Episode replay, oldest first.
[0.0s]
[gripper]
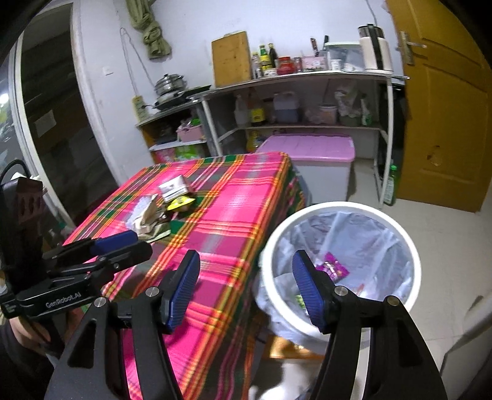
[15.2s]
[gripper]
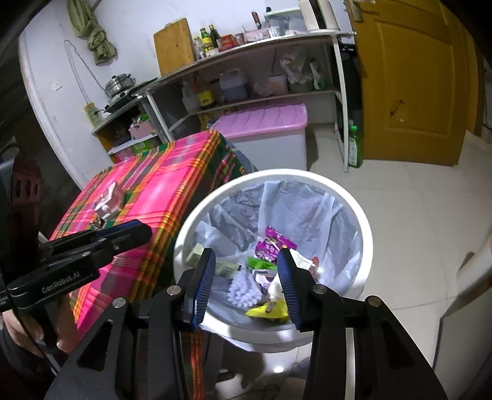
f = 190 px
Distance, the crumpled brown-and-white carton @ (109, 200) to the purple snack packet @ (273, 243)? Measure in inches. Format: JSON {"answer_in": 12.5}
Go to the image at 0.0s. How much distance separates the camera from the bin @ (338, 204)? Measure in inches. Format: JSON {"answer_in": 12.4}
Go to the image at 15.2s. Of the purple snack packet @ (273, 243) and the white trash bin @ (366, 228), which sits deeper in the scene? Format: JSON {"answer": "purple snack packet"}
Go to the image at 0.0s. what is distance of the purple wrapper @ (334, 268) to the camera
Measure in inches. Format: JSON {"answer_in": 13.2}
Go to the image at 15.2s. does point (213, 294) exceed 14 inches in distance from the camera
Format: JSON {"answer": false}
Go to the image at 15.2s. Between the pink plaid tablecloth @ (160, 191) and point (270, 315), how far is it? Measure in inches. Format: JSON {"answer_in": 10.2}
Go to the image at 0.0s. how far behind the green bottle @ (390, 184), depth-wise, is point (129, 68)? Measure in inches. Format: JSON {"answer_in": 10.0}
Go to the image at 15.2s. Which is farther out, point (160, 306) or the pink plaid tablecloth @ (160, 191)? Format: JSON {"answer": "pink plaid tablecloth @ (160, 191)"}
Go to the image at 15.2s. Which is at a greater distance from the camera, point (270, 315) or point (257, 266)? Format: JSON {"answer": "point (257, 266)"}
